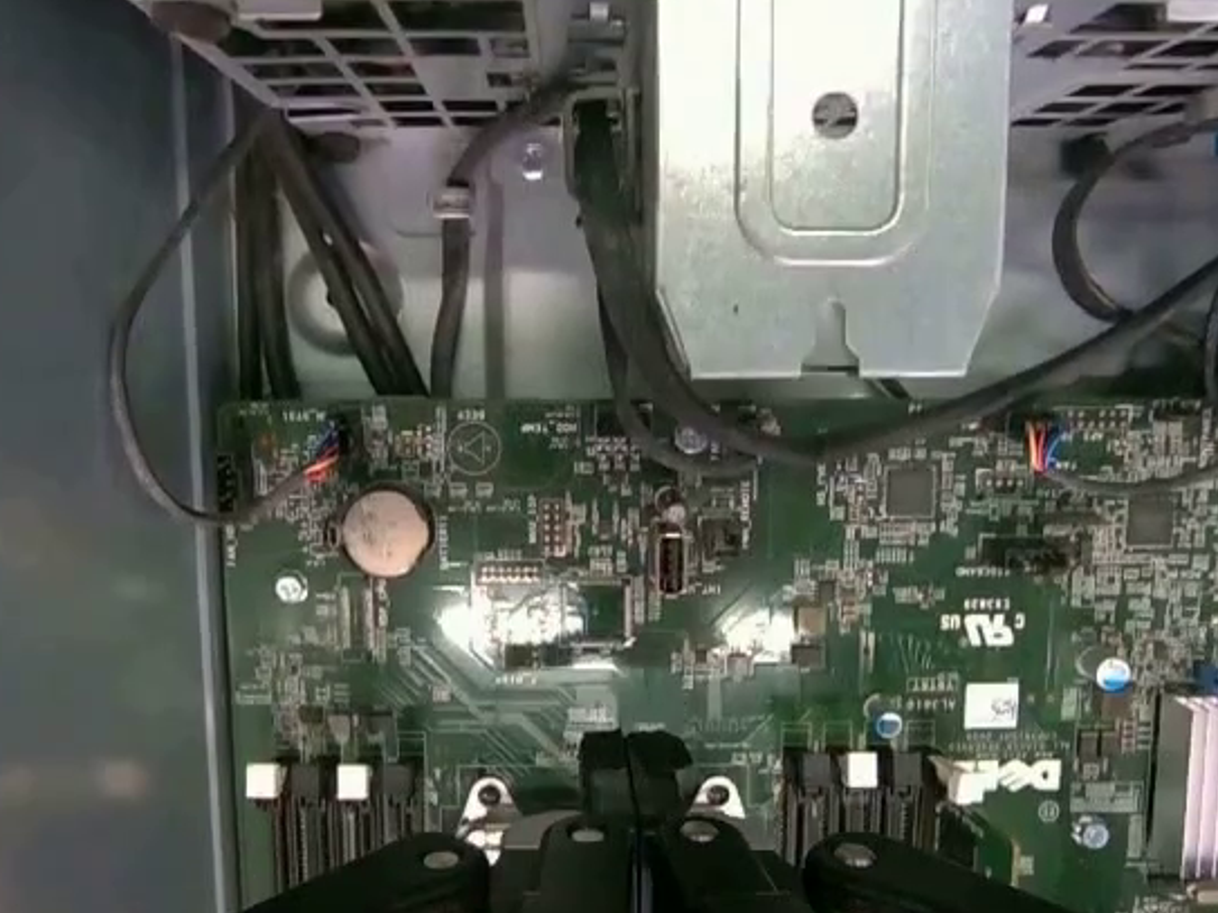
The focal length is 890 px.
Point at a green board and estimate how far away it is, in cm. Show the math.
Pixel: (914, 597)
Edge pixels: (229, 642), (1160, 693)
Span in the image = sqrt((1160 - 229)^2 + (693 - 642)^2) = 932 px
True span: about 22.6 cm
Depth = focal length * true span / span in the image = 890 * 22.6 / 932 = 21.6 cm
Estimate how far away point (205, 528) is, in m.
0.204
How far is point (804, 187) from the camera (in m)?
0.121
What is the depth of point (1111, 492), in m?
0.208
